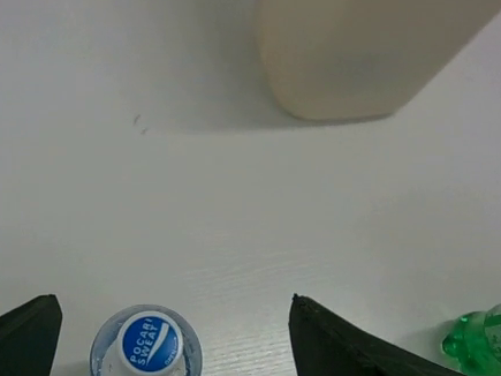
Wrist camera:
Q1. To centre the cap at (149, 339) by extending the frame, which side should I extend, left or right?
A1. left

Q2. If this photo were printed on thin paper and viewed from the front, which side would the cap at (149, 339) be on, left or right?
A2. left

